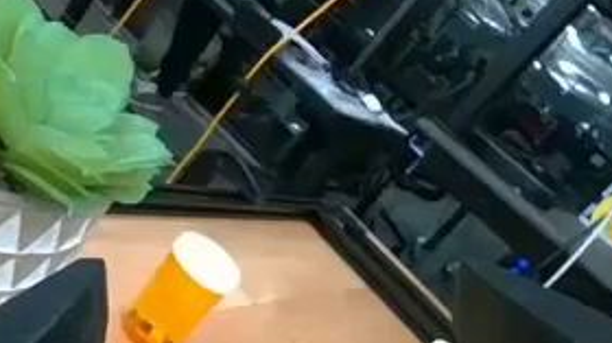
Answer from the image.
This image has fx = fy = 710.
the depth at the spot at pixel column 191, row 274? The depth is 15.7 inches.
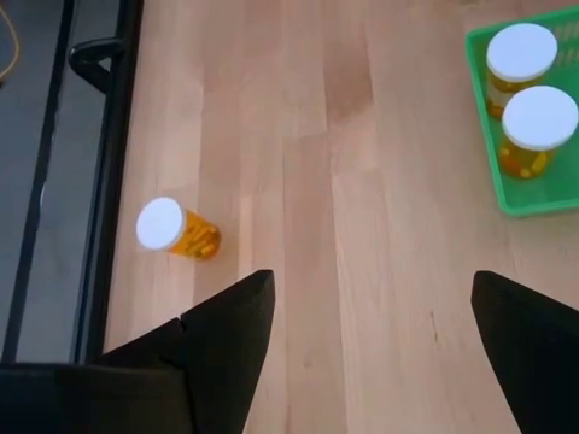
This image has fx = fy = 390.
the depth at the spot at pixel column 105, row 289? The depth is 16.1 inches.
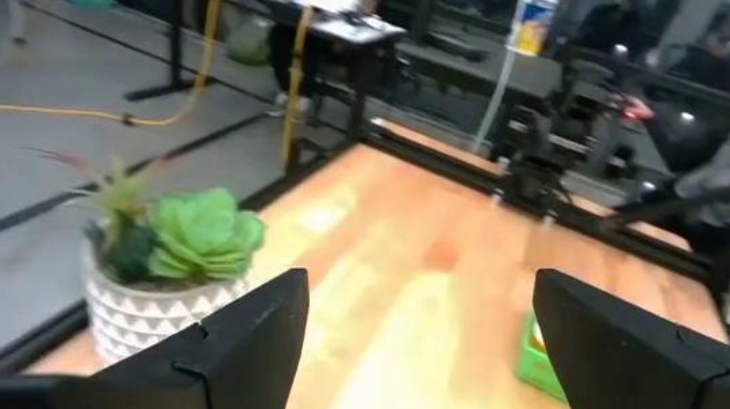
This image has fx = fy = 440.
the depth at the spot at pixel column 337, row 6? The depth is 101.0 inches.
